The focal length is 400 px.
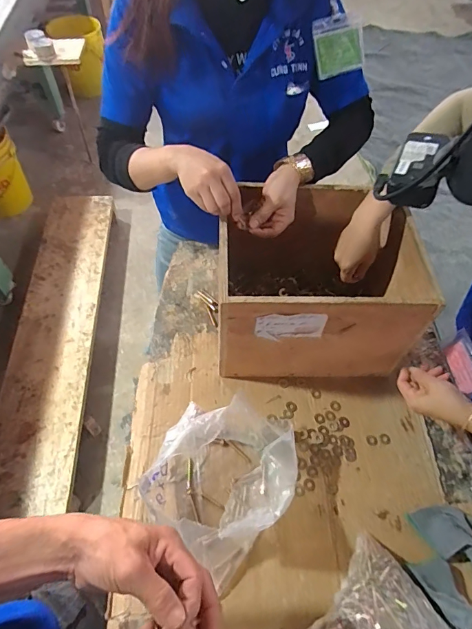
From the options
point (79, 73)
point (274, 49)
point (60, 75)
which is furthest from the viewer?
point (79, 73)

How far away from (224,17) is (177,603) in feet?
2.433

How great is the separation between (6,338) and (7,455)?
1.754 ft

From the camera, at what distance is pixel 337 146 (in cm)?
71.5

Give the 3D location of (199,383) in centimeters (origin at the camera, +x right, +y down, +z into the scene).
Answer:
(-6.6, 12.6, 73.7)

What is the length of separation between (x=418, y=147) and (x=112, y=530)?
0.496 meters

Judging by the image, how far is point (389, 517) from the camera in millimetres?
630

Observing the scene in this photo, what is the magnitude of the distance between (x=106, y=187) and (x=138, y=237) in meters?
0.359

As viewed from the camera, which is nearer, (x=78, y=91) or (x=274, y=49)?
(x=274, y=49)

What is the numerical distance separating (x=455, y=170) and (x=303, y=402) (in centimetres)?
45.4

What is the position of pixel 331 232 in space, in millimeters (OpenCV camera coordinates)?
(182, -157, 773)

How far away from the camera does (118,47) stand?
2.055 ft

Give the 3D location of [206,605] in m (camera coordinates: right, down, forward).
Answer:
(-0.028, 0.272, 0.377)

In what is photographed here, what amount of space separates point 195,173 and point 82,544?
0.483 metres

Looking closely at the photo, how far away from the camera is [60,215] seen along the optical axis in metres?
1.805

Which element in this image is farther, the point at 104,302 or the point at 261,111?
the point at 104,302

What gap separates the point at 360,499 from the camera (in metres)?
0.643

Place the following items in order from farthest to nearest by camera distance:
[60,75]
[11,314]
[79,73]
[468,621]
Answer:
[79,73] → [60,75] → [11,314] → [468,621]

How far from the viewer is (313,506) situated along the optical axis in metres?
0.631

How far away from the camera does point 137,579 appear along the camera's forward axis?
0.351m

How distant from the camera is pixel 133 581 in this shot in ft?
1.146

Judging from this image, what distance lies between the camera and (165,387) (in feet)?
2.387

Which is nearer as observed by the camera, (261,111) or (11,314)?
(261,111)
